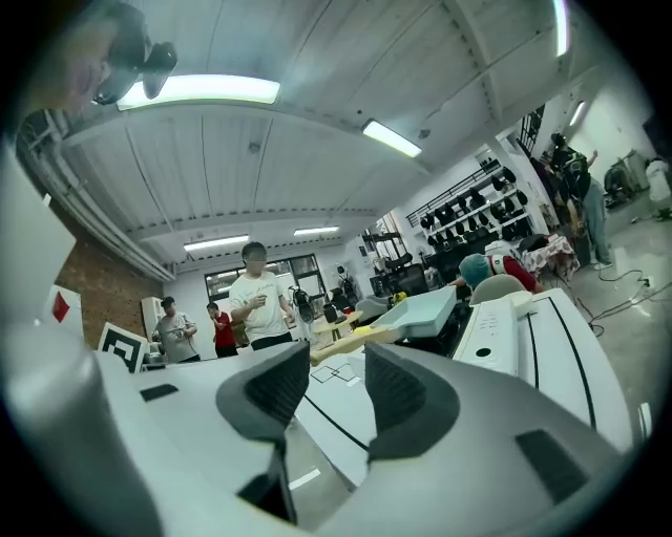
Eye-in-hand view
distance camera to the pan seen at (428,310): 0.38m
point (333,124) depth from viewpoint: 1.41m
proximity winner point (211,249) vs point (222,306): point (211,249)
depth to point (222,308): 3.65m
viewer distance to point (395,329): 0.25m
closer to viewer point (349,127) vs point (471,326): point (471,326)
